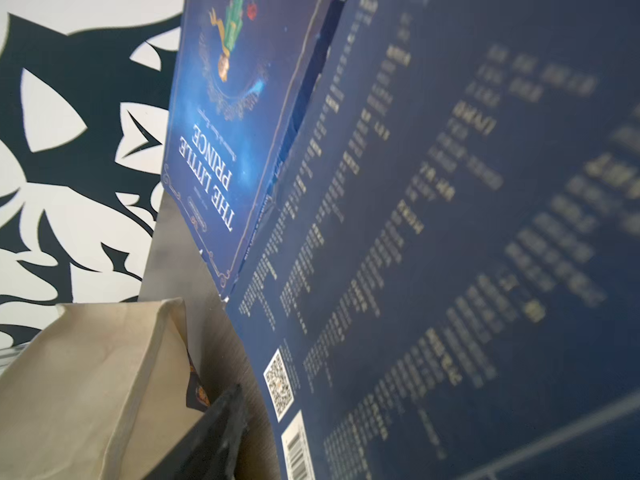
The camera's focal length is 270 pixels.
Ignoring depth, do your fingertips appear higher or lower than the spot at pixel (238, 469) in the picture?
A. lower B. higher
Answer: B
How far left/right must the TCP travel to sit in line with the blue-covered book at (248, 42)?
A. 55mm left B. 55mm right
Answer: A
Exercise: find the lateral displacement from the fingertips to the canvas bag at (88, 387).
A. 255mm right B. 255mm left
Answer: B
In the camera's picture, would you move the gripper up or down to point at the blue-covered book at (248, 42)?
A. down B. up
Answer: B
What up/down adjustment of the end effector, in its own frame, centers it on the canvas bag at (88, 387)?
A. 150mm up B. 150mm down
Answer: B
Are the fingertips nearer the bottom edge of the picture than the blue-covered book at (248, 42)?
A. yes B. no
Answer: A
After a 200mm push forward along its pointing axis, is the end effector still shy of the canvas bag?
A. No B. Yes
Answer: A
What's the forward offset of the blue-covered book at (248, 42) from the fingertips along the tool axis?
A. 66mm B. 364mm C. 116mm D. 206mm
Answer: C
